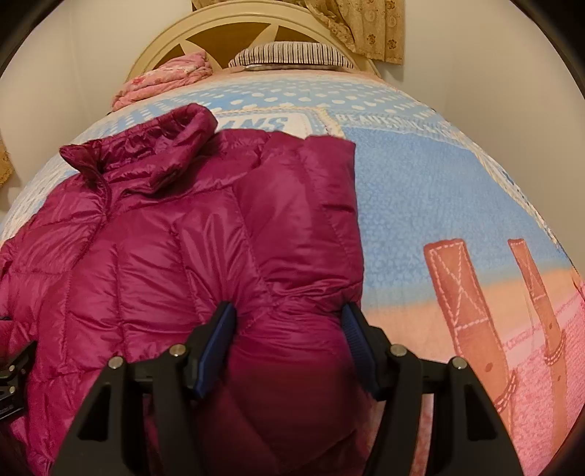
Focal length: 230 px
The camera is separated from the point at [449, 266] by 13.1 cm.
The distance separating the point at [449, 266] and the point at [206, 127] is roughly 22.8 cm.
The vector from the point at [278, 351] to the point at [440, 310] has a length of 10.4 cm.
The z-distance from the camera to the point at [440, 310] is 11.3 cm.
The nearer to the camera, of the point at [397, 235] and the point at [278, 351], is the point at [278, 351].
